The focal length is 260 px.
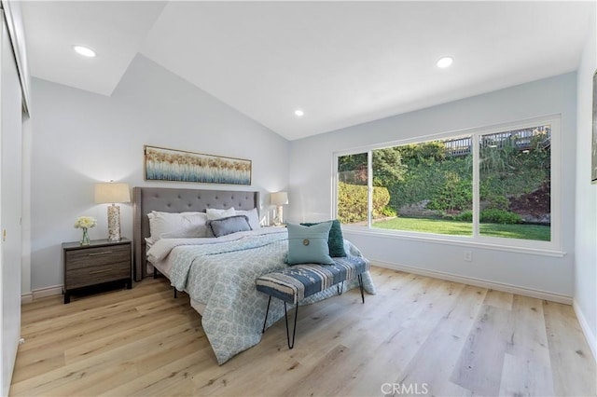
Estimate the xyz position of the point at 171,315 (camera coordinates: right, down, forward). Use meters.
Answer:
(-1.22, 1.12, 2.44)

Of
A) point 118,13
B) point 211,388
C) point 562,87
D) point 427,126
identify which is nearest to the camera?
point 211,388

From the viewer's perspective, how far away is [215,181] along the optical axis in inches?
167

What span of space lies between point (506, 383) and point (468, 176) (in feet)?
8.28

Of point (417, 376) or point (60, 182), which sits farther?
point (60, 182)

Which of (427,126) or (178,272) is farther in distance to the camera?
(427,126)

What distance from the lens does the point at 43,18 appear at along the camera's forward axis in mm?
1923

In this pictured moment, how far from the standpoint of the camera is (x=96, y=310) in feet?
8.27

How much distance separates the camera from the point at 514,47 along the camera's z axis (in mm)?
2416

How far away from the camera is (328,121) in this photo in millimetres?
4449

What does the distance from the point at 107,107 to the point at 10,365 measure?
113 inches

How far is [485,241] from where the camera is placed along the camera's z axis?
10.6ft

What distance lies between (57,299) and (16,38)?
2.60 meters

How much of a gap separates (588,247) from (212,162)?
4.46 m

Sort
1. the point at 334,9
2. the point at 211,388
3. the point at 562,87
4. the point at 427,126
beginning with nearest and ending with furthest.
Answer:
the point at 211,388, the point at 334,9, the point at 562,87, the point at 427,126

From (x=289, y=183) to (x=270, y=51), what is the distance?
9.47 feet

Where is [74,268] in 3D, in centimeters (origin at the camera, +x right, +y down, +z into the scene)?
(-237, 74, 270)

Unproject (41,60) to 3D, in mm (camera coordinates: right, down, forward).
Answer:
(-2479, -1336, 2467)

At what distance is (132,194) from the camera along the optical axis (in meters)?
3.44

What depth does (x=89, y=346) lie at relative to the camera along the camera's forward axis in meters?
1.94

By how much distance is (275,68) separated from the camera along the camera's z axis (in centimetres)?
324

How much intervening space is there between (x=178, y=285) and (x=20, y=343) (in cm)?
113

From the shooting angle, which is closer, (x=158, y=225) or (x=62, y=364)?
(x=62, y=364)
